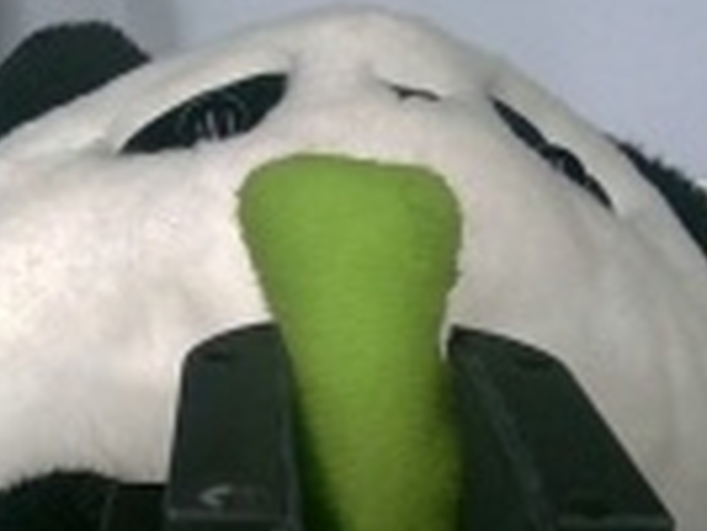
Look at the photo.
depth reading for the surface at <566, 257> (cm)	13.4
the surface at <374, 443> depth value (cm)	9.8
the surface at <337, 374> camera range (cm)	10.2
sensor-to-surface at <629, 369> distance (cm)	13.7
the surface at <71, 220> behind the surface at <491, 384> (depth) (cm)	4.5
